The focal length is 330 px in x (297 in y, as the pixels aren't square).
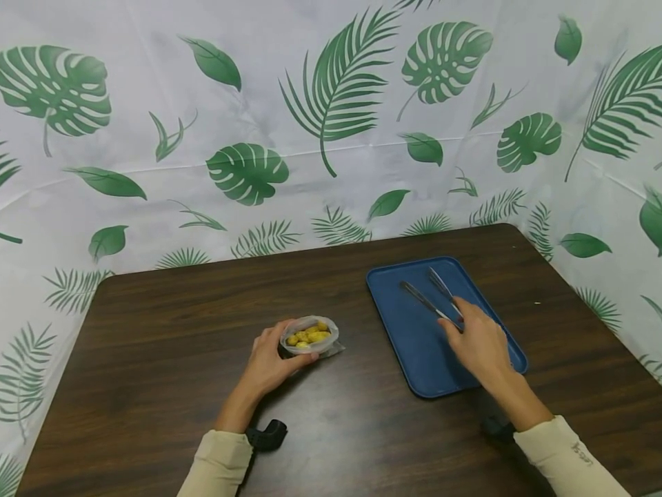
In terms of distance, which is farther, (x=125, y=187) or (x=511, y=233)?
(x=511, y=233)

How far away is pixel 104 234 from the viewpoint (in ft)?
2.23

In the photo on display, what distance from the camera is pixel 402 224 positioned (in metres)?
0.81

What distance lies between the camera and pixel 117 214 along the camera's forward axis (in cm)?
65.9

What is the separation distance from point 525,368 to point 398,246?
1.286 ft

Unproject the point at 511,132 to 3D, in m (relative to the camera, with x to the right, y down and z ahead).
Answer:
(0.384, -0.274, 0.685)

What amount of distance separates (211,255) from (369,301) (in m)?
0.38

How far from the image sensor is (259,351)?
0.55 m

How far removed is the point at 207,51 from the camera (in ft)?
1.60

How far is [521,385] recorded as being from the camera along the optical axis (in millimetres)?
440

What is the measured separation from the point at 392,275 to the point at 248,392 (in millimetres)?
374

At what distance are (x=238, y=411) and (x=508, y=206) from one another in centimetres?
79.7

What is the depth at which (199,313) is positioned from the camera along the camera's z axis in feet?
2.19

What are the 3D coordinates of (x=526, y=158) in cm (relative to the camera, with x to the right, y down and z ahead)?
(45.0, -23.1, 74.1)

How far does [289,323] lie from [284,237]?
26.1 centimetres

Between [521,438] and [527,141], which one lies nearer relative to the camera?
[521,438]

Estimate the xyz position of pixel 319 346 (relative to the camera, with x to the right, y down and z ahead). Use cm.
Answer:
(-2.0, 18.7, 56.8)

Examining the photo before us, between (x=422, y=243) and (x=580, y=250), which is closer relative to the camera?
(x=580, y=250)

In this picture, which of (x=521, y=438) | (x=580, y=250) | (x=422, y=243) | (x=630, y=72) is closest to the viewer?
(x=521, y=438)

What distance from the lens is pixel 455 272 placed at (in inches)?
28.11

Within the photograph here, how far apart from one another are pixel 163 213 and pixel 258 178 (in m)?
0.21

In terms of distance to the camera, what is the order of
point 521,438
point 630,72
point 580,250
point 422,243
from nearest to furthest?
point 521,438
point 630,72
point 580,250
point 422,243

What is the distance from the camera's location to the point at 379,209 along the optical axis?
76.2 cm
